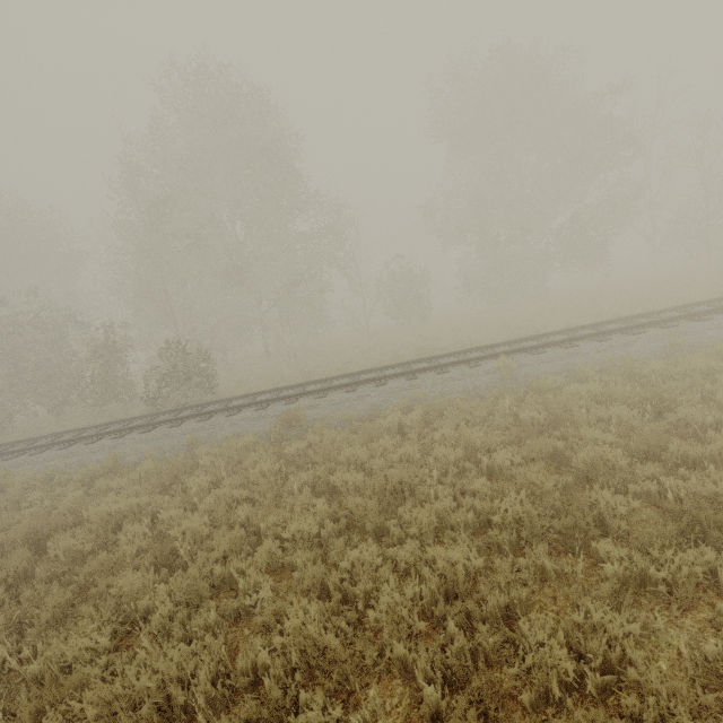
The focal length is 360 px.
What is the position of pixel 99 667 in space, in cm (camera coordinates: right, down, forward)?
(-273, 319, 378)

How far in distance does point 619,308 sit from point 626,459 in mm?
14626

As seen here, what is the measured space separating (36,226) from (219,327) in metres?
20.6

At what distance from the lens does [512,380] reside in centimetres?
993

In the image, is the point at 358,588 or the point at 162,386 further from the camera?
the point at 162,386

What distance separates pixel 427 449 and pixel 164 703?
5238 mm

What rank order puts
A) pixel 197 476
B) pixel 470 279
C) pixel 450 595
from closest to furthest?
pixel 450 595, pixel 197 476, pixel 470 279

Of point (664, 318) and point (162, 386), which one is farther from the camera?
point (162, 386)

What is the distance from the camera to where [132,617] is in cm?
459

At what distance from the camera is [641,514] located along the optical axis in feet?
15.6

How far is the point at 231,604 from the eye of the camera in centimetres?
450

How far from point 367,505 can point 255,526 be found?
2124 mm

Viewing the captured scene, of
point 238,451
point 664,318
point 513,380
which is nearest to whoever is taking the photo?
point 238,451

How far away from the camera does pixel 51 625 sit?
459 cm

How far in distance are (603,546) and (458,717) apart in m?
2.54

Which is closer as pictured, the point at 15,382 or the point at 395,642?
the point at 395,642

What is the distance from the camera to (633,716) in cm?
258

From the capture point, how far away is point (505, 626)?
3.66 metres

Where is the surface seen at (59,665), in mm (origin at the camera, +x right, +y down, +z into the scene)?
(-3332, 3357, 3986)

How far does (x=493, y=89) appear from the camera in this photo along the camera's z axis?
84.7ft

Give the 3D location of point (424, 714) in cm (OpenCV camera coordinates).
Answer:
(50, 281, 288)
